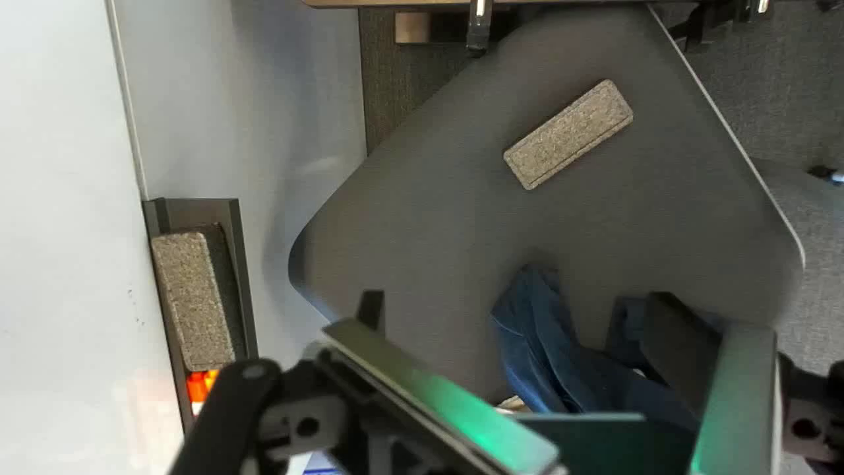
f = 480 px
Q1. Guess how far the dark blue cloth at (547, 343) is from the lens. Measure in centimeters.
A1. 54.7 centimeters

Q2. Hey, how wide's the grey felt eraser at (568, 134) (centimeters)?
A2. 5.1 centimeters

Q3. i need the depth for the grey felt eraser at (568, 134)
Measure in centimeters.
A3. 50.7 centimeters

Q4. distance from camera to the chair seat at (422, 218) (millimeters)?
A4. 556 millimeters

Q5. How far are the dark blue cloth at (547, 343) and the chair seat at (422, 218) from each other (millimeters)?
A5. 201 millimeters

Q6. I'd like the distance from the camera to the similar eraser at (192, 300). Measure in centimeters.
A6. 44.8 centimeters

